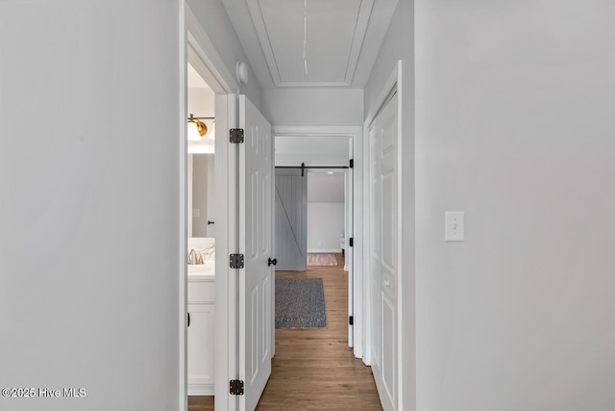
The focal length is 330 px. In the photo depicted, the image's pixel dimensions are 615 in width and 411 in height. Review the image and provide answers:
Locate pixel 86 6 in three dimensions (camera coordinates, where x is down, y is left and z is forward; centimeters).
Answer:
(-44, 48, 72)

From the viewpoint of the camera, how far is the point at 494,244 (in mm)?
1460

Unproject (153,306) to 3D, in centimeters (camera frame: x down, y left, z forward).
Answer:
(31, 48, 102)

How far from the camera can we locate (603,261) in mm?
1462

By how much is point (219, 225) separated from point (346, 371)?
1.73 m

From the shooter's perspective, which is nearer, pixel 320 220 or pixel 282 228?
pixel 282 228

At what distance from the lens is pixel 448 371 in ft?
4.78

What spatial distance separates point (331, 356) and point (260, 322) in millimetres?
957

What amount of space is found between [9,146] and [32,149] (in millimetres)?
40

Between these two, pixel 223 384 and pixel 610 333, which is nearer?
pixel 610 333

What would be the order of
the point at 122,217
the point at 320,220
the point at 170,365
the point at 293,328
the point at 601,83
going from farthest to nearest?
the point at 320,220
the point at 293,328
the point at 601,83
the point at 170,365
the point at 122,217

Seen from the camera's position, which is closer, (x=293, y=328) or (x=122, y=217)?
(x=122, y=217)

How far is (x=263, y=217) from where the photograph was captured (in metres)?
2.50

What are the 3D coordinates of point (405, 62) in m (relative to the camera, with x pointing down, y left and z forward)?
(-0.69, -0.48, 1.59)

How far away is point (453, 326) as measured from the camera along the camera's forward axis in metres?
1.46

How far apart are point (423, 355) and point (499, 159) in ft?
3.05

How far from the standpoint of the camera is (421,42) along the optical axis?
1.45m

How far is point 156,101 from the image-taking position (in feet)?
3.41

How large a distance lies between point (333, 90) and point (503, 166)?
188cm

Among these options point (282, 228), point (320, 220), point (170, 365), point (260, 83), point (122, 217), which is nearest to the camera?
point (122, 217)

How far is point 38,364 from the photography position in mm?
606

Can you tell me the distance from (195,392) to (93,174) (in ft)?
7.18

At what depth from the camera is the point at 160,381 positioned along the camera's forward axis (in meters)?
1.07
